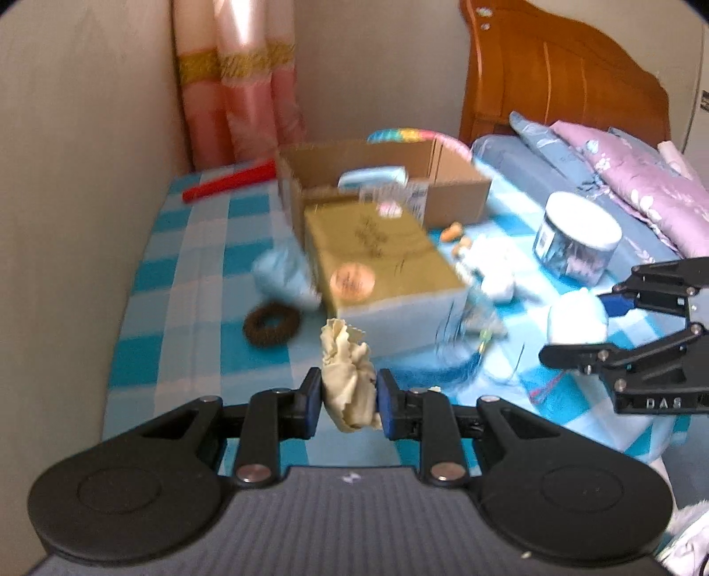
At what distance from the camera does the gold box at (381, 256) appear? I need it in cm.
roughly 23.9 cm
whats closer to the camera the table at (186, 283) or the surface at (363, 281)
the surface at (363, 281)
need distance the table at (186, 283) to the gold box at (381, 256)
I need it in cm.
roughly 20.2 cm
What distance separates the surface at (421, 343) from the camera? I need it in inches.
roughly 9.7 in
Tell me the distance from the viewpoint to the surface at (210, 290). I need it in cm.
roughly 30.0 cm
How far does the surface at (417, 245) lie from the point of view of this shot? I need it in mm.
roughly 252 mm
